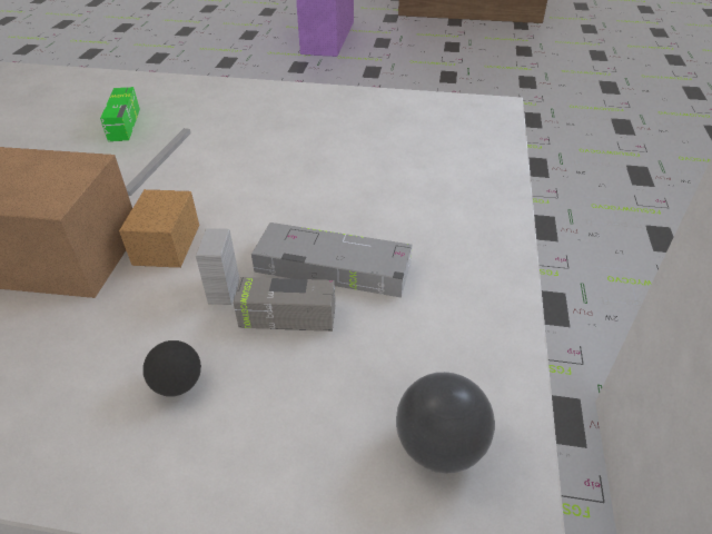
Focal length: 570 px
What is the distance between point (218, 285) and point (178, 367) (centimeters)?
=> 10cm
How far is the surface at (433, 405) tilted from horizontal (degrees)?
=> 24°
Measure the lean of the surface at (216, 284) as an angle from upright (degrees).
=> 0°
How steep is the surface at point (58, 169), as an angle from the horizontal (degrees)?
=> 0°
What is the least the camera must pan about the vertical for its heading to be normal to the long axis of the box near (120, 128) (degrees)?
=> 84°
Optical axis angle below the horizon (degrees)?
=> 43°
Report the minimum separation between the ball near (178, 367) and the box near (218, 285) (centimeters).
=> 7cm
